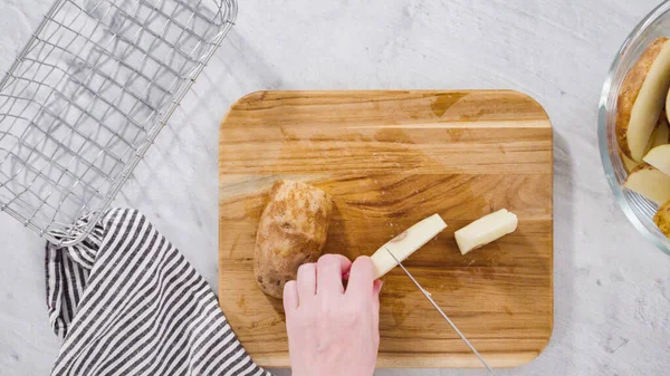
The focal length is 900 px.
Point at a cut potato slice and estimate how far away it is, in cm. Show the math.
Position in the image: (407, 244)
Edge pixels: (374, 268), (441, 218)
Span in pixels = sqrt((441 - 374)^2 + (268 - 218)^2) = 84 px
Real span ≈ 7.7 cm
Distance from the camera = focal length * real span / span in pixels = 900 * 7.7 / 84 = 82.5 cm
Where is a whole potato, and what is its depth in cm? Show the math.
Position in the image: (289, 233)
Edge pixels: (266, 292), (309, 185)
Span in pixels = sqrt((309 - 266)^2 + (292 - 185)^2) = 115 px
Real span ≈ 10.6 cm
Distance from the camera = focal length * real span / span in pixels = 900 * 10.6 / 115 = 83.0 cm
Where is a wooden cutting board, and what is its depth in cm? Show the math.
Position in the image: (390, 198)
Edge pixels: (219, 161), (551, 254)
Span in pixels = sqrt((551 - 219)^2 + (254 - 161)^2) = 345 px
Real span ≈ 32.9 cm
Distance from the camera = focal length * real span / span in pixels = 900 * 32.9 / 345 = 85.8 cm
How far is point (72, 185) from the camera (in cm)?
88.6
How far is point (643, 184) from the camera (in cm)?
76.1
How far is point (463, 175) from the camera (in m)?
0.855
